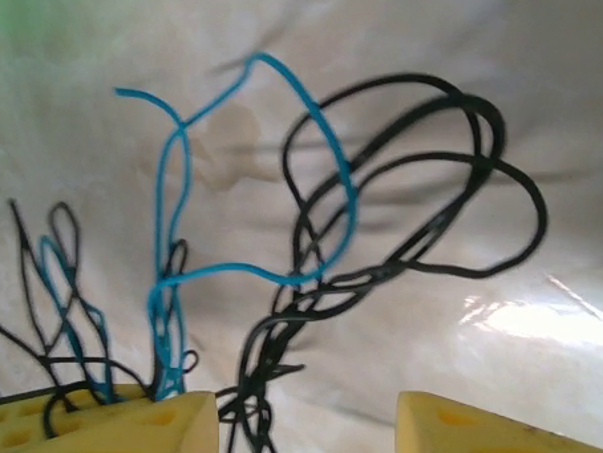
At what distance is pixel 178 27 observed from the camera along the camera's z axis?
167 mm

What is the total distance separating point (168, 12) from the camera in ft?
0.551

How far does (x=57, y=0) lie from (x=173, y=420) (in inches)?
7.83

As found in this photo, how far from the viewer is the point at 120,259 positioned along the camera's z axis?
0.839ft

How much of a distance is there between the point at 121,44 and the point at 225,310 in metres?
0.107

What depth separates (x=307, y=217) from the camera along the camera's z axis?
15.3 cm

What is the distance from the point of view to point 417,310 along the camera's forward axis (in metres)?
0.140

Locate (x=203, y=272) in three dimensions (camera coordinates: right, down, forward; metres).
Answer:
(-0.038, 0.018, 0.203)

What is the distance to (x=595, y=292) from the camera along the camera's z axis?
4.19 inches

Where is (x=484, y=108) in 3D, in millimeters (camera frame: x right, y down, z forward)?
(38, -25, 108)

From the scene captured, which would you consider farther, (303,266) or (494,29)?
(303,266)

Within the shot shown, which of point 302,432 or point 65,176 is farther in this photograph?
point 65,176

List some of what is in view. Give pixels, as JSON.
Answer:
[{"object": "blue cable", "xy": [324, 161]}]

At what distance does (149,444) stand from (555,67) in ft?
0.311

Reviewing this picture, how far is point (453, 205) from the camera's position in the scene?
0.121 m

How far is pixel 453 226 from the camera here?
0.406ft

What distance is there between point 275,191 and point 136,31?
0.263ft

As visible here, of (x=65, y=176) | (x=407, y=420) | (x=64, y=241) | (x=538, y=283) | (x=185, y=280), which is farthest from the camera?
(x=64, y=241)
